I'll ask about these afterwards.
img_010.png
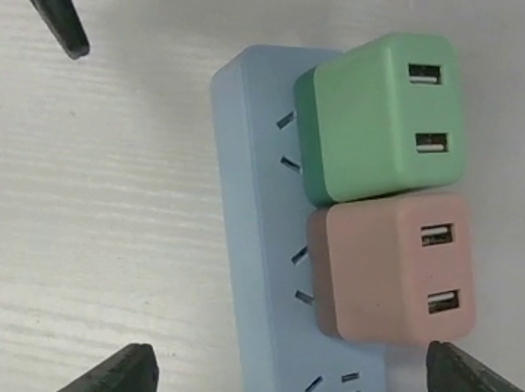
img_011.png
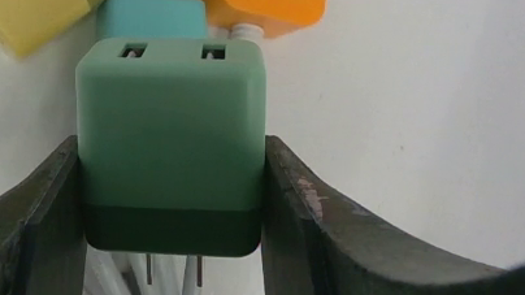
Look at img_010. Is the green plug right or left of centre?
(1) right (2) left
1

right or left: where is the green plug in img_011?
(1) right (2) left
2

